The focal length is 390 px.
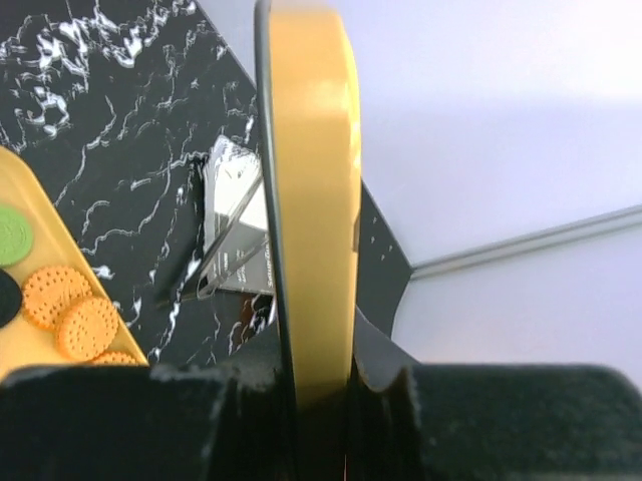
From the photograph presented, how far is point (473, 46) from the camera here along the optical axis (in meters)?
0.530

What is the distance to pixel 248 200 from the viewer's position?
483mm

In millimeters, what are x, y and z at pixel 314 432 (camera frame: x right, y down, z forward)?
(-2, 36, 76)

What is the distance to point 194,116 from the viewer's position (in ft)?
1.564

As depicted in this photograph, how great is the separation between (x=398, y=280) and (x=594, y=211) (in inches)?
14.33

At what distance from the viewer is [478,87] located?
0.567 metres

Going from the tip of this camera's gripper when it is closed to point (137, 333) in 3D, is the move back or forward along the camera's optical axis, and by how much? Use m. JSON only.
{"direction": "forward", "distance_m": 0.189}

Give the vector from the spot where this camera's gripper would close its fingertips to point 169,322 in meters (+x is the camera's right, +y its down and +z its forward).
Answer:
(-0.145, 0.053, 0.219)

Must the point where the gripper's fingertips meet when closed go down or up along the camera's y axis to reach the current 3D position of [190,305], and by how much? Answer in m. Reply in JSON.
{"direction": "down", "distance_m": 0.041}

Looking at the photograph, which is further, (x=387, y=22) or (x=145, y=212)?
(x=387, y=22)

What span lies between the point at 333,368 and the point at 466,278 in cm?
76.3

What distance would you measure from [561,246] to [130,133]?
0.710 meters

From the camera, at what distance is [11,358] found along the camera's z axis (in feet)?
0.830

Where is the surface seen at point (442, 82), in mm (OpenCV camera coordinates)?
(172, -237, 571)

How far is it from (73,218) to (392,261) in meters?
0.552

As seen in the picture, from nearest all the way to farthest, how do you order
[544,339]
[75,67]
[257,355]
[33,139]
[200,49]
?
1. [257,355]
2. [33,139]
3. [75,67]
4. [200,49]
5. [544,339]

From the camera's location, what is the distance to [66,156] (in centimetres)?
32.6

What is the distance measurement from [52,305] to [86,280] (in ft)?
0.109

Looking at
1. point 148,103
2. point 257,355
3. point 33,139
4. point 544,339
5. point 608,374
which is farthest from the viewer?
point 544,339

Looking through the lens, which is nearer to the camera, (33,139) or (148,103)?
(33,139)

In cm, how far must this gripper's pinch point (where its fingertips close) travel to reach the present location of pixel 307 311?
8.8

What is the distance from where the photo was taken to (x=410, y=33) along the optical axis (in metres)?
0.532

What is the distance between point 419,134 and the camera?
0.636 metres

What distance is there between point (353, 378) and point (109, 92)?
418 mm

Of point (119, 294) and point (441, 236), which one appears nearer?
point (119, 294)

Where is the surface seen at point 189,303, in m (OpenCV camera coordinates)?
(-0.136, 0.059, 0.394)

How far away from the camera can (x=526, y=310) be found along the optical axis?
66.6cm
